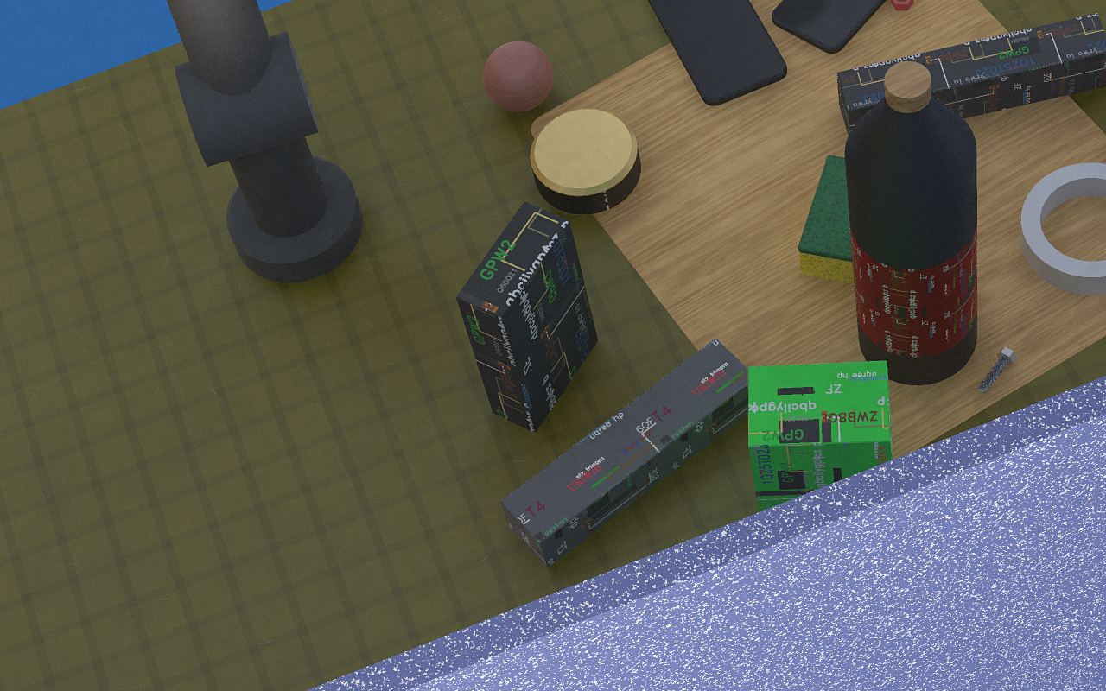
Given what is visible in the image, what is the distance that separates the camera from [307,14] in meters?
2.158

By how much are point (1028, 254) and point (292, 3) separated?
2.194 feet

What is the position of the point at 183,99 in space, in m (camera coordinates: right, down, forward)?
(-0.268, -0.179, 1.854)

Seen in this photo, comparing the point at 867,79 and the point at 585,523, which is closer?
the point at 585,523

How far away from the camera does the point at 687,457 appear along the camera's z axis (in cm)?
187.2

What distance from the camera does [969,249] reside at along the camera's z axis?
5.797 feet

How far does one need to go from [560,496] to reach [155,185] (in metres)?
0.480

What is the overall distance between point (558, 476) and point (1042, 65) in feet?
1.646

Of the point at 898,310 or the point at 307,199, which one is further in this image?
the point at 307,199

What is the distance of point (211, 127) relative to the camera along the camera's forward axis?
1.857m

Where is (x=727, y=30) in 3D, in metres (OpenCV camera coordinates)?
(0.142, -0.256, 2.074)

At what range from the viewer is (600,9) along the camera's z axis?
2115 mm

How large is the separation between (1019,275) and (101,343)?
0.713m

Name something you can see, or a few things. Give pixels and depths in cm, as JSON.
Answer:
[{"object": "box", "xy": [629, 453], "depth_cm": 184.1}, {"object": "bolt", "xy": [997, 369], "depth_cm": 187.0}]

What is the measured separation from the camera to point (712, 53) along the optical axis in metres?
2.063

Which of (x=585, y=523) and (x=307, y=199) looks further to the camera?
(x=307, y=199)

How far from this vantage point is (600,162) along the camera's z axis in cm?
198.8

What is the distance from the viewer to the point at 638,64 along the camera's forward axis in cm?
207.9
